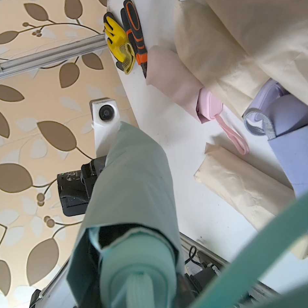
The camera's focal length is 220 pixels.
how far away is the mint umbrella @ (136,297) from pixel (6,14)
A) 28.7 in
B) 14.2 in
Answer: A
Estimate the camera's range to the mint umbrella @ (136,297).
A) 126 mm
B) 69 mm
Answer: B
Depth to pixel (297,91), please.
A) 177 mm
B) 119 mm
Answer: A
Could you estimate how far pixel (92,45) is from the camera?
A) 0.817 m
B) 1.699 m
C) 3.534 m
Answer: A
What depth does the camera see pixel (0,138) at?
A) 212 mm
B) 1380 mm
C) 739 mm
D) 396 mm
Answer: C
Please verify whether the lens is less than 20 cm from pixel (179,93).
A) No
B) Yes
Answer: A
